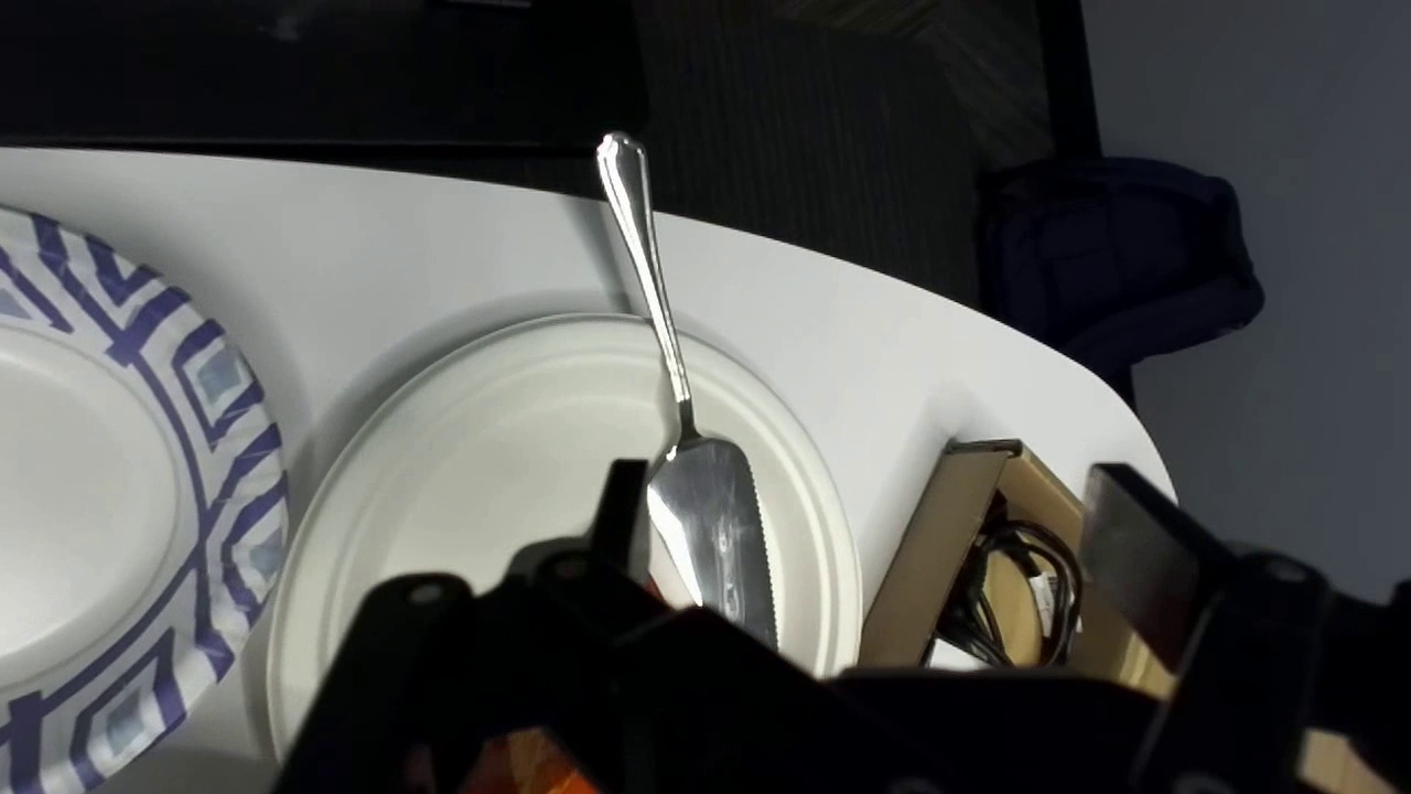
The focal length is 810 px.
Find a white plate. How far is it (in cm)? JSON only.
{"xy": [144, 519], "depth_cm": 22.8}
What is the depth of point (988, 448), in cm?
37.4
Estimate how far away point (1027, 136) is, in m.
1.534
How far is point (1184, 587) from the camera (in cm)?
12.7
